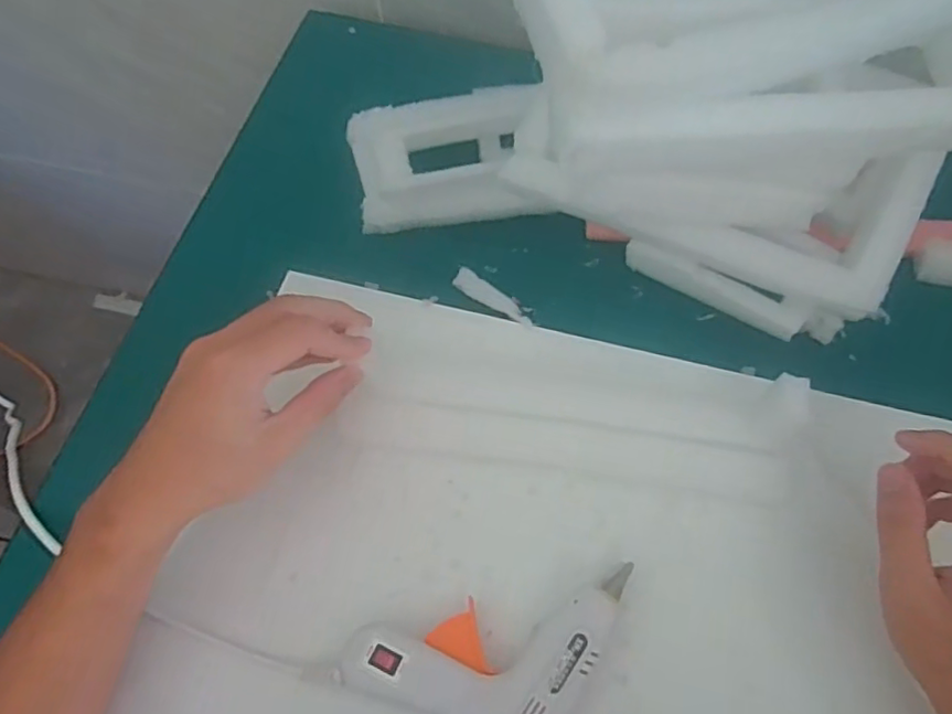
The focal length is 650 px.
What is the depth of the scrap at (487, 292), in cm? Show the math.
Opposite edges: (456, 273), (531, 326)
Real span ≈ 6.4 cm
Span in pixels = √((531 − 456)² + (326 − 273)²) = 92 px
Depth = focal length × real span / span in pixels = 650 × 6.4 / 92 = 45.2 cm
